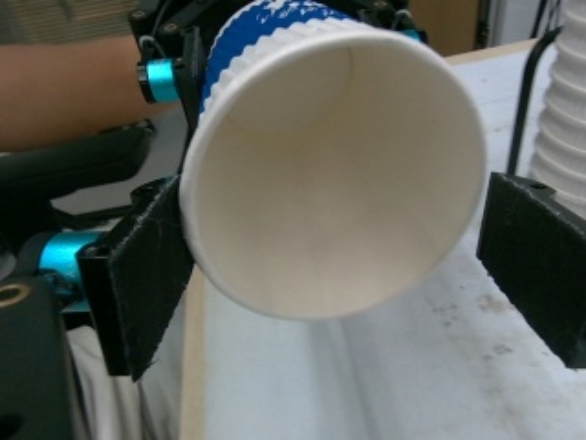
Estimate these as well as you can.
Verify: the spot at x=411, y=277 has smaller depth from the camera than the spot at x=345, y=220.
Yes
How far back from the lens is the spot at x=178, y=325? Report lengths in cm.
36.8 cm
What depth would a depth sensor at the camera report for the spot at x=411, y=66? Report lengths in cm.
9.8 cm
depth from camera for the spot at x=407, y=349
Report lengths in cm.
21.8 cm
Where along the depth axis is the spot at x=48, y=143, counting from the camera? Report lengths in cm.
35.0 cm
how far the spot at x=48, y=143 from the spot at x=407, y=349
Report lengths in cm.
33.4 cm
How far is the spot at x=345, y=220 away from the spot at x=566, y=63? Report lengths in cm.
14.5 cm
